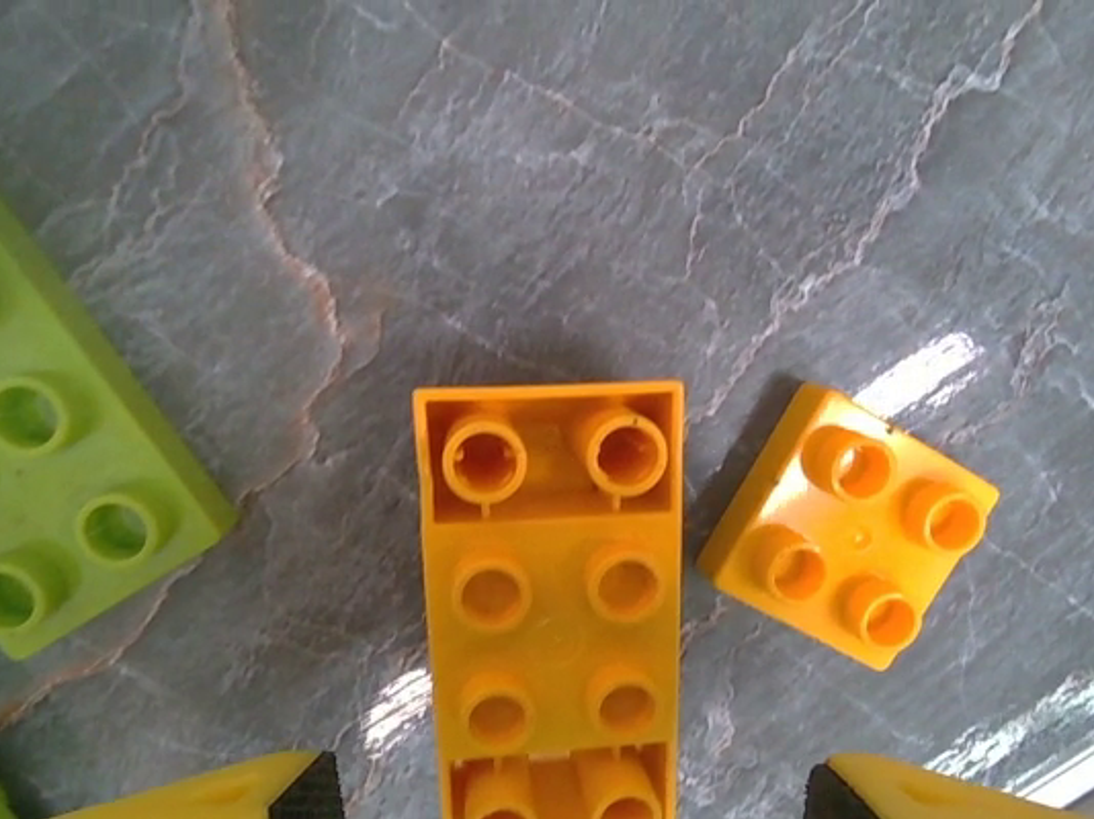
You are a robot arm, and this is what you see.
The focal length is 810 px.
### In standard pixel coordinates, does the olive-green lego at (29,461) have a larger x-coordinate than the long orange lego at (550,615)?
no

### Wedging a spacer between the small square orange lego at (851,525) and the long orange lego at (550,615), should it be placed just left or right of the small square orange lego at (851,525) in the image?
left

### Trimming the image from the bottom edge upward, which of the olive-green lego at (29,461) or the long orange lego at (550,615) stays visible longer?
the olive-green lego

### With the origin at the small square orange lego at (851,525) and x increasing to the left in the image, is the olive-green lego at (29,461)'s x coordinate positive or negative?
positive

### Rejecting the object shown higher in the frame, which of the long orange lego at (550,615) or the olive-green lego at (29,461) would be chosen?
the long orange lego

